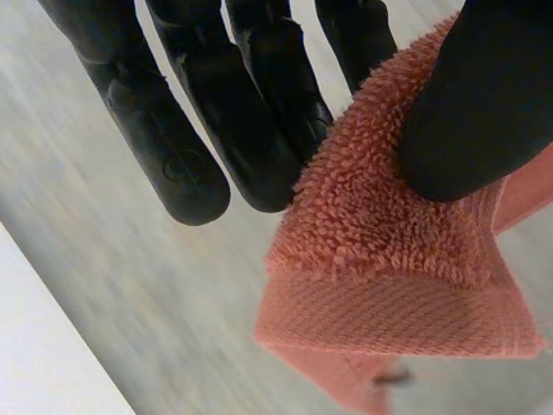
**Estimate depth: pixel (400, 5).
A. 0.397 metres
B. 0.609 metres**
B. 0.609 metres

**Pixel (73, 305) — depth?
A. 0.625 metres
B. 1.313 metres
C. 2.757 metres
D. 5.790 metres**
A. 0.625 metres

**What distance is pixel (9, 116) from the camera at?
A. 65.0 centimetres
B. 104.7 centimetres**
A. 65.0 centimetres

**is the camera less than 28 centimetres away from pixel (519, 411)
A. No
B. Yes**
A. No

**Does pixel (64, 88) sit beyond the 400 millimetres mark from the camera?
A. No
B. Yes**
B. Yes

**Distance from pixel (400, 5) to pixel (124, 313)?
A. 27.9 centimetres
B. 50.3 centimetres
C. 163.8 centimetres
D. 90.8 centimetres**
B. 50.3 centimetres

